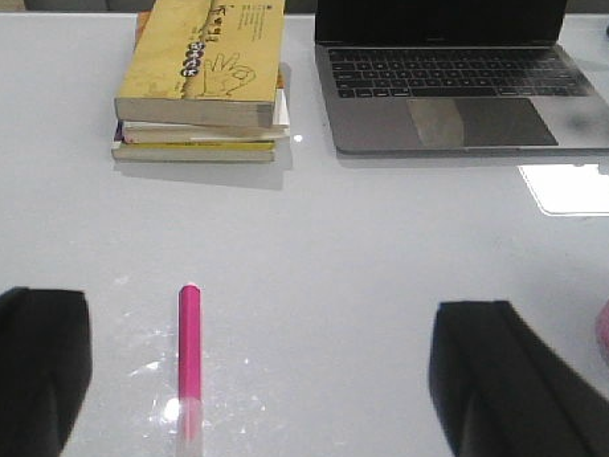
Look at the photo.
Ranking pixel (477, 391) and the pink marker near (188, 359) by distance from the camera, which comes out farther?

The pink marker near (188, 359).

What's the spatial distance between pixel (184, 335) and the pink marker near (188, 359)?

Roughly 2.0cm.

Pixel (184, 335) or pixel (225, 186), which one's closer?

Pixel (184, 335).

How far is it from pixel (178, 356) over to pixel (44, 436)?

Roughly 38.8cm.

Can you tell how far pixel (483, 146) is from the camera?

Roughly 64.7cm.

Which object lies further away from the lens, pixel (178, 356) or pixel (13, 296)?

Pixel (178, 356).

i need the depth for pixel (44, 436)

Roughly 8.3cm.

